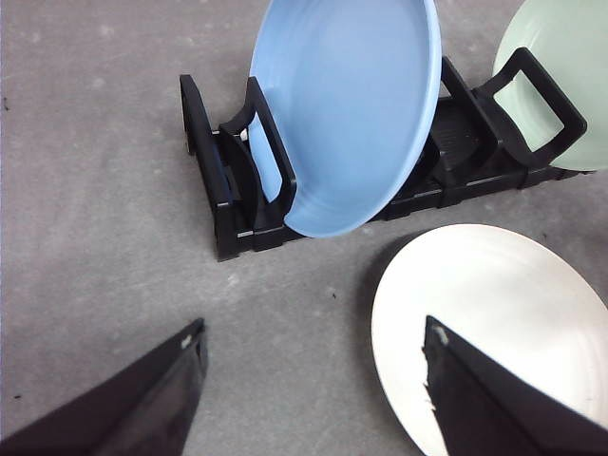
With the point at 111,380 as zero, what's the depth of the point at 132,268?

About 24 centimetres.

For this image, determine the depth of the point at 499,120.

About 44 centimetres.

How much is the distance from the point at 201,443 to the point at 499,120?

About 40 centimetres.

